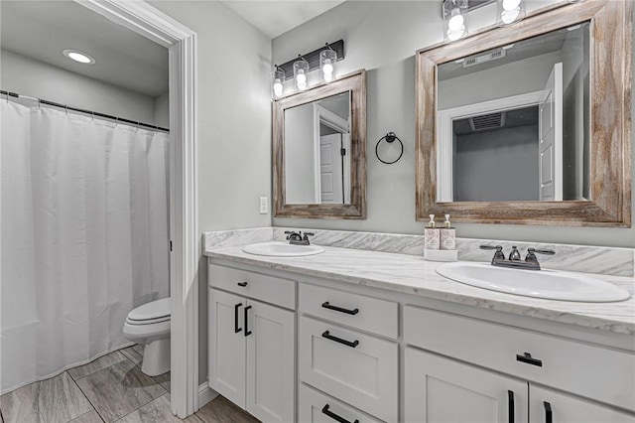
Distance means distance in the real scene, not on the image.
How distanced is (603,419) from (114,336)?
2.83 m

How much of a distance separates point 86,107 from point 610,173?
140 inches

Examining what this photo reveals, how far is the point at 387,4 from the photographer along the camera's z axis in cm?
159

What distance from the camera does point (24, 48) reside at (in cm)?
205

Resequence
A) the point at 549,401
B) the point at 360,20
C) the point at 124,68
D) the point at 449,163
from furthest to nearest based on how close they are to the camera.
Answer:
the point at 124,68, the point at 360,20, the point at 449,163, the point at 549,401

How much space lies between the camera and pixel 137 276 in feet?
8.02

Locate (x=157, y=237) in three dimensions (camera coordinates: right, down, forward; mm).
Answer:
(-1453, 238, 2566)

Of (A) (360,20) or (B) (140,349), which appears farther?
(B) (140,349)

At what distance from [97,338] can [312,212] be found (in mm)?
1905

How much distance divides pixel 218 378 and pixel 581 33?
2308 mm

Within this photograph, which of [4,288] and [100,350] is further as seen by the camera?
[100,350]

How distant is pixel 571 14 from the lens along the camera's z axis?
113 centimetres

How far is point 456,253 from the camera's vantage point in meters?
1.30

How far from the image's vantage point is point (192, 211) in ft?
5.13

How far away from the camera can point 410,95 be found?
5.01 ft

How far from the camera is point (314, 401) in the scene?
1.17 m

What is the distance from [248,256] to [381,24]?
4.88ft

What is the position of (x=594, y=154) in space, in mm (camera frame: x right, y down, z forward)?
(1067, -219, 1089)

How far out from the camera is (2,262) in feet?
5.74

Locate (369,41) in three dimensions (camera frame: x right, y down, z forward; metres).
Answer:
(0.31, -1.00, 1.66)

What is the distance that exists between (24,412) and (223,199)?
1566 mm

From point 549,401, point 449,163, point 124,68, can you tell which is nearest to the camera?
point 549,401

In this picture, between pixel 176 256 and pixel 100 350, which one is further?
pixel 100 350
